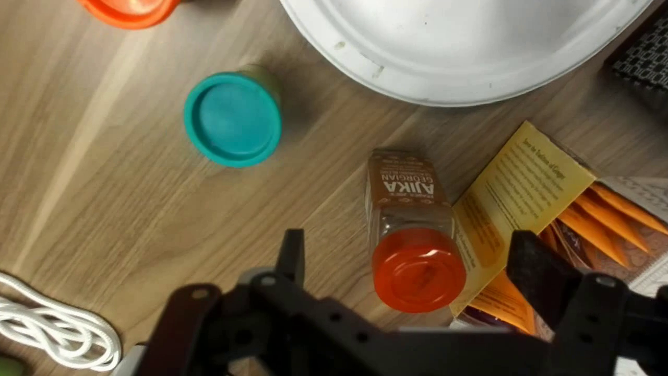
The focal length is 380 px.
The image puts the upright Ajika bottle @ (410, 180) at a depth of 0.220 meters.
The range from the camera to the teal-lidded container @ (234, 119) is 0.202 meters.
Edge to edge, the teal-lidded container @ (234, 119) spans 0.051 meters.
